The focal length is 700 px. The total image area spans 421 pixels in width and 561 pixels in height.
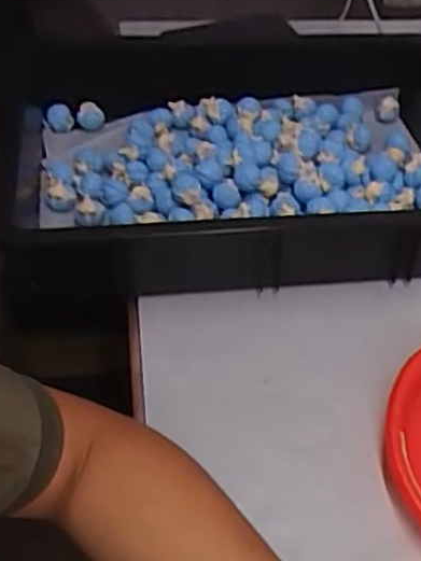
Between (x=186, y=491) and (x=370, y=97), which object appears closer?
(x=186, y=491)

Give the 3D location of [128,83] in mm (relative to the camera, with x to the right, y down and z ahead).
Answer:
(-173, -424, 1626)

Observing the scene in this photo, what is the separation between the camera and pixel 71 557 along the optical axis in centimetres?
115.1

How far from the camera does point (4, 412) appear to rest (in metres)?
0.42

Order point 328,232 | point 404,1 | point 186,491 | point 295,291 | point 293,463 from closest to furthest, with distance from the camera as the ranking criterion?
point 186,491, point 293,463, point 328,232, point 295,291, point 404,1

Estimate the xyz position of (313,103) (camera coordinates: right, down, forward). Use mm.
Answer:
(117, -196, 810)

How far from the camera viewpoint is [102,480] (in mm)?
451

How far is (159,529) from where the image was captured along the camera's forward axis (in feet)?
1.43

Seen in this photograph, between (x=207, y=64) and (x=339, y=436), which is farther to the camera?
(x=207, y=64)

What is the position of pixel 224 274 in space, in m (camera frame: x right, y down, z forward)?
(0.013, -0.005, 0.637)

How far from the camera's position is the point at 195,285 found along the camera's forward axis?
648mm

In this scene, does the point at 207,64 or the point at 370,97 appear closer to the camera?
the point at 370,97

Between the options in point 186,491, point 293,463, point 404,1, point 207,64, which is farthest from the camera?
point 207,64

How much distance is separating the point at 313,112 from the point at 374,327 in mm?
291

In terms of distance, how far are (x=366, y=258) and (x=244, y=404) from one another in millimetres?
178

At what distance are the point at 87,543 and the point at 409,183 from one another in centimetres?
47.1

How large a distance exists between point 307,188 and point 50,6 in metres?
1.10

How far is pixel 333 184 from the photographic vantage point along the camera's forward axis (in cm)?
69.7

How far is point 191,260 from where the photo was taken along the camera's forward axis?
61.8 centimetres

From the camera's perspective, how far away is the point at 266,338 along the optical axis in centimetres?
62.2

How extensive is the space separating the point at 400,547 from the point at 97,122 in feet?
1.78

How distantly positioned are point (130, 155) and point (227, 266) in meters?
0.18

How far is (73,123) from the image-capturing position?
31.44 inches
